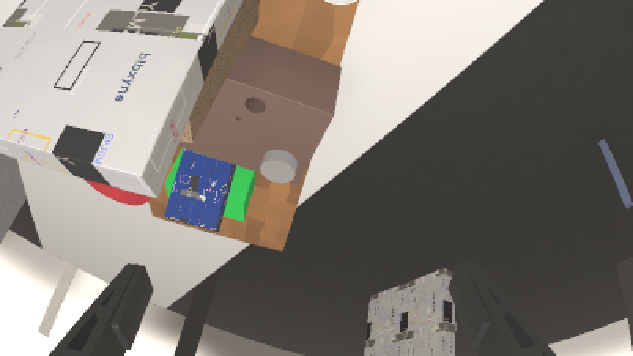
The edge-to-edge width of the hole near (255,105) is 18mm.
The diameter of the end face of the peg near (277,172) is 33mm.
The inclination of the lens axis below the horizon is 38 deg.
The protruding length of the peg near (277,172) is 13mm.
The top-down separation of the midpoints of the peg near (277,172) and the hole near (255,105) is 69mm.
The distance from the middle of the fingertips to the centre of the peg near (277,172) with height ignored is 176mm.
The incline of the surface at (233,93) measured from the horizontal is 0 deg.
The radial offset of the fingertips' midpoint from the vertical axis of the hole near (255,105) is 123mm.
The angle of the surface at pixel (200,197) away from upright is 24 deg.
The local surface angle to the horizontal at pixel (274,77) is 90 deg.
